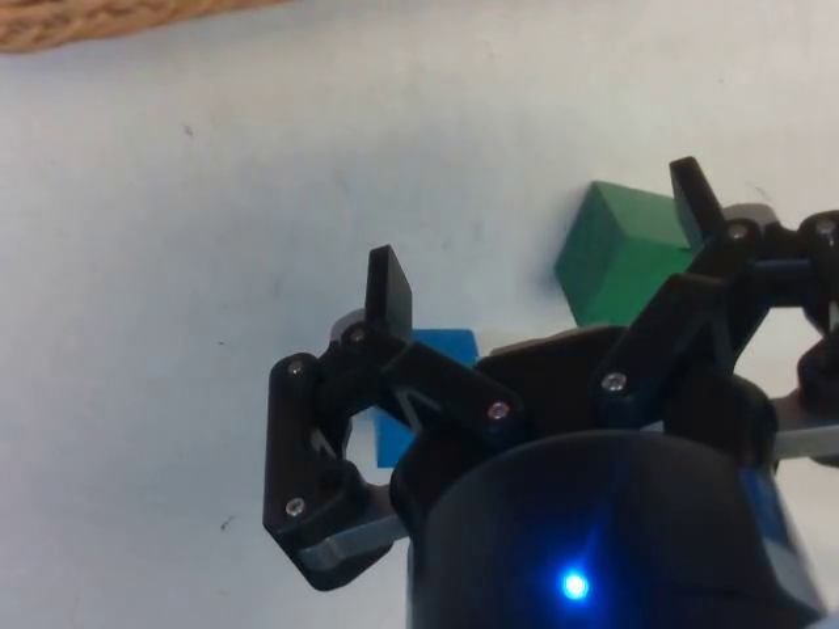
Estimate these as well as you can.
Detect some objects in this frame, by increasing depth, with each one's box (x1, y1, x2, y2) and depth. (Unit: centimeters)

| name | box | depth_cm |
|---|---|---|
| green block | [555, 182, 692, 326] | 32.1 |
| blue block | [374, 329, 478, 468] | 37.8 |

